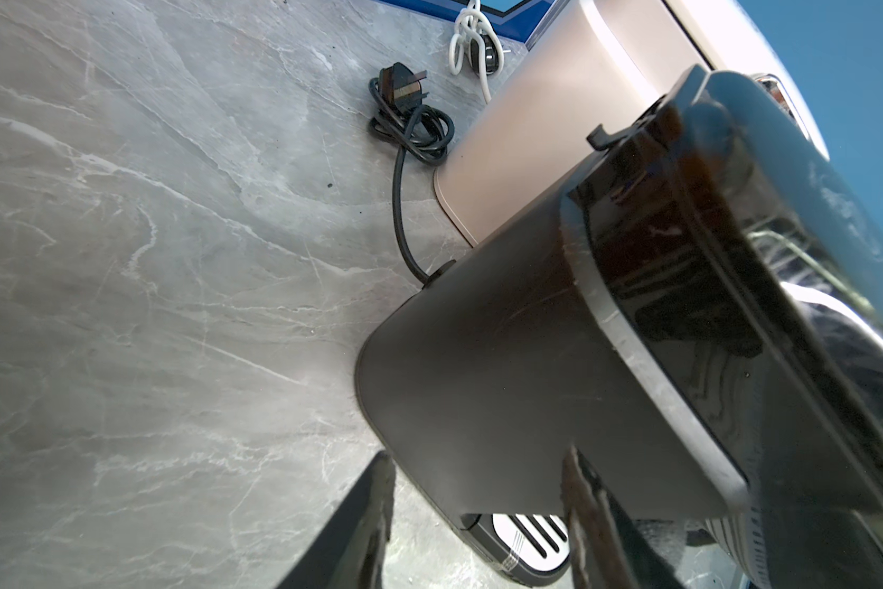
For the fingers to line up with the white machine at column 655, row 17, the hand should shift 10 cm right.
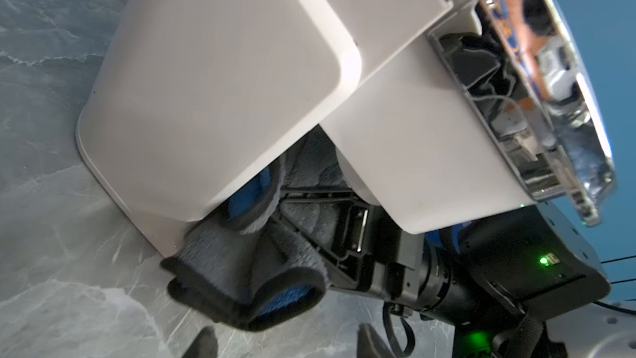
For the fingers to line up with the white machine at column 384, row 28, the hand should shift 3 cm right.
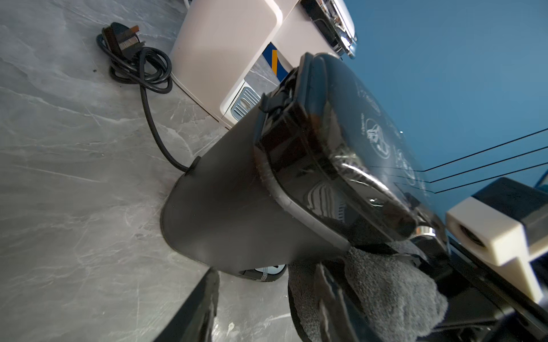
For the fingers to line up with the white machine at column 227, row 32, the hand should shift 5 cm left.
